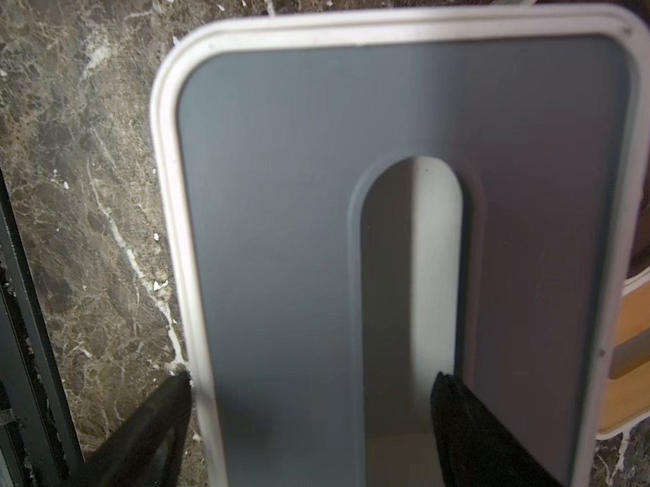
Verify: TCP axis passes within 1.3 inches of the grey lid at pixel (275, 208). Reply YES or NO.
NO

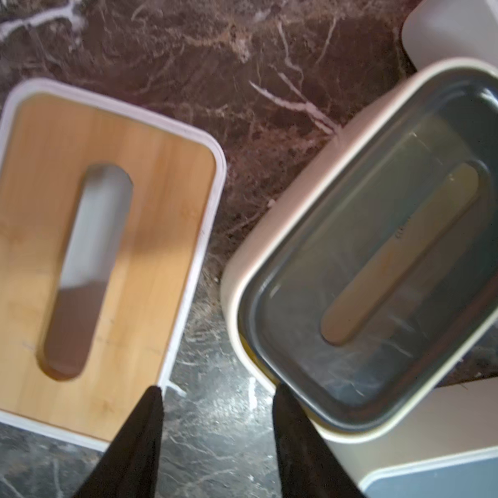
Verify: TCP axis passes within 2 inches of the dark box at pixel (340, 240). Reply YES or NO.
NO

